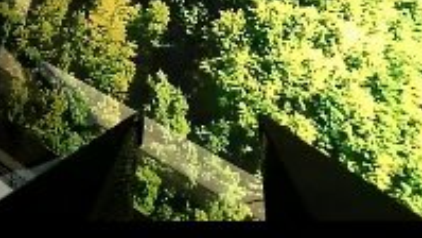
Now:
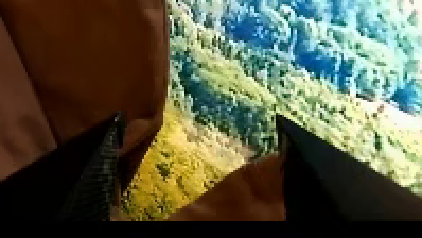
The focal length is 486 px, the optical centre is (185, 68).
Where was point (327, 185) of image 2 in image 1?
on the gripper
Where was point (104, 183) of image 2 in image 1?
on the gripper
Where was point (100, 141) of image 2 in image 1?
on the gripper
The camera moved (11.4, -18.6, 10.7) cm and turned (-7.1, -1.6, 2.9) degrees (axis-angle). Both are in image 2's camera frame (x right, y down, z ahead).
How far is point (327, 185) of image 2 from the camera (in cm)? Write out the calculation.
In image 1: it moves with the camera, so can't triangulate
Depth by eye ≈ 11.9 cm
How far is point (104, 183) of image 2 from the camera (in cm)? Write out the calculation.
In image 1: it moves with the camera, so can't triangulate
Depth by eye ≈ 14.6 cm
